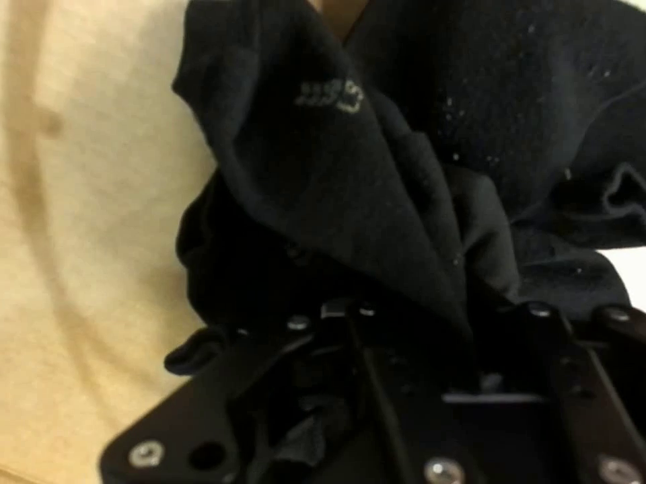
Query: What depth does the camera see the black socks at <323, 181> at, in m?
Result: ~0.126 metres
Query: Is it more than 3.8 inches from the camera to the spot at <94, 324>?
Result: yep
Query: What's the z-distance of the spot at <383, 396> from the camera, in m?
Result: ~0.087 metres
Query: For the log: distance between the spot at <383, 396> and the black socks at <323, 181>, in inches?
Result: ~2.3 inches
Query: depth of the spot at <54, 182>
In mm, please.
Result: ~174 millimetres
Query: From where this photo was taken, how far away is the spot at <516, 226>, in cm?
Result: ~17.3 centimetres
